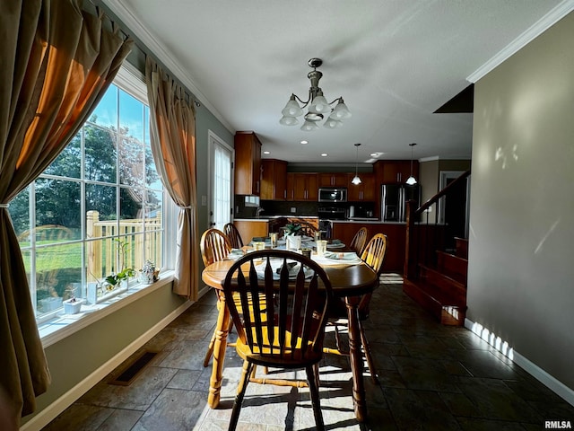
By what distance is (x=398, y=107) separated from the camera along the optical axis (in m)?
3.28

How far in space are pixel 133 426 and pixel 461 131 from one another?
514 centimetres

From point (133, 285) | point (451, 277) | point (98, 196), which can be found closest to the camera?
point (98, 196)

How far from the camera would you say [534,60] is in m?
1.86

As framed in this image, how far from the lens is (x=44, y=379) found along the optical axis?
3.76ft

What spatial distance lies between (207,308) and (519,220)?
2.87 metres

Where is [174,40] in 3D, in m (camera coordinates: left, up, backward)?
(0.86, 1.34, -2.04)

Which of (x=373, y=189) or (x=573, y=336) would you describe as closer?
(x=573, y=336)

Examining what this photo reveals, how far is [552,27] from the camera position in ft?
5.64

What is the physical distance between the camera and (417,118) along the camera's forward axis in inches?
143

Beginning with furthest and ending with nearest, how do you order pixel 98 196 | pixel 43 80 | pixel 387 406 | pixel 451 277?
pixel 451 277 > pixel 98 196 > pixel 387 406 > pixel 43 80

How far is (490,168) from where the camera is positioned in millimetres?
2285

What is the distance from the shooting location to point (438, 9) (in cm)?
166

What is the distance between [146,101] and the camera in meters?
2.14

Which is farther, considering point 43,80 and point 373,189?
point 373,189

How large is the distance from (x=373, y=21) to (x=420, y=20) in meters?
0.31

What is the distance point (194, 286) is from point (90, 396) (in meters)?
1.16

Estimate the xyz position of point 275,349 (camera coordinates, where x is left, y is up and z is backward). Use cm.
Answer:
(5, -63, -124)

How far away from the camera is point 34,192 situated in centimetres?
135

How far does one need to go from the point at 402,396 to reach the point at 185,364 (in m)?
1.42

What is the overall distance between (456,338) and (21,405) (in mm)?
2825

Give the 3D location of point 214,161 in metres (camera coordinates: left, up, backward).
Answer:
(0.96, 0.72, -3.53)

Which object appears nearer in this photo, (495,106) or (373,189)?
(495,106)
